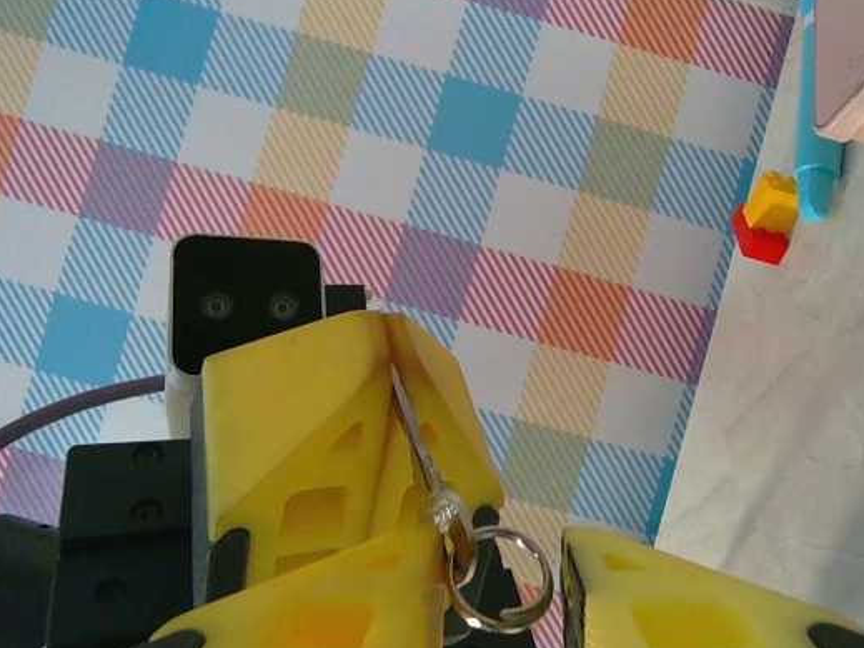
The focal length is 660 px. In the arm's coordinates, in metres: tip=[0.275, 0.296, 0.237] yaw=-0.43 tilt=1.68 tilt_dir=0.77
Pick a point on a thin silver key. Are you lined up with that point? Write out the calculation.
Thin silver key: at (417, 427)
Spot straight below the gripper: (502, 559)
Offset right in the picture ~ 0.012 m (as if seen from straight overhead; perspective puts the point's pixel left of the landing spot)
Offset up in the picture ~ 0.011 m
Picture right, in the arm's axes = (cos(yaw), sin(yaw)) = (cos(-0.43), sin(-0.43)) = (0.909, -0.417)
Picture up, in the arm's axes = (-sin(yaw), cos(yaw)) = (0.417, 0.909)
Move = offset right * picture right + offset up * picture up = 0.012 * (0.909, -0.417) + 0.011 * (0.417, 0.909) = (0.015, 0.005) m
Target = tip + move = (0.275, 0.296) + (0.015, 0.005) = (0.290, 0.301) m
Distance to move = sqrt(0.015**2 + 0.005**2) = 0.016 m
Lined up (within 0.02 m)? 0.016 < 0.02, so yes
